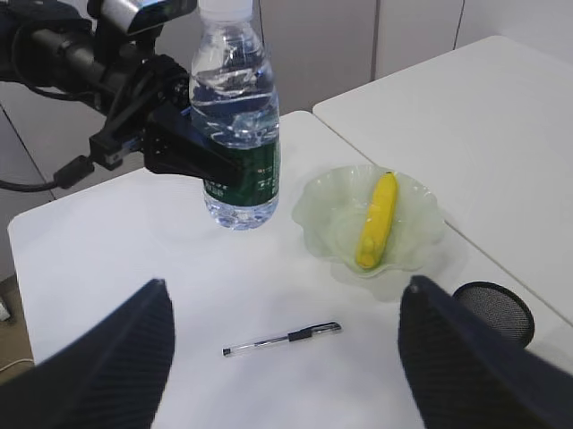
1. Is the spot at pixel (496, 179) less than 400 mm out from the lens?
no
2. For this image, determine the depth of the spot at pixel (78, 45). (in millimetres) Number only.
387
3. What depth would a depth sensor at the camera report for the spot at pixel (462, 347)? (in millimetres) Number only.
83
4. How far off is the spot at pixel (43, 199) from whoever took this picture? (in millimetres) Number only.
1400
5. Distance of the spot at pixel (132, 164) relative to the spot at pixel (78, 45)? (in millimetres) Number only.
1086
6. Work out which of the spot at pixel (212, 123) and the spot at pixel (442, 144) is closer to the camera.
spot at pixel (212, 123)
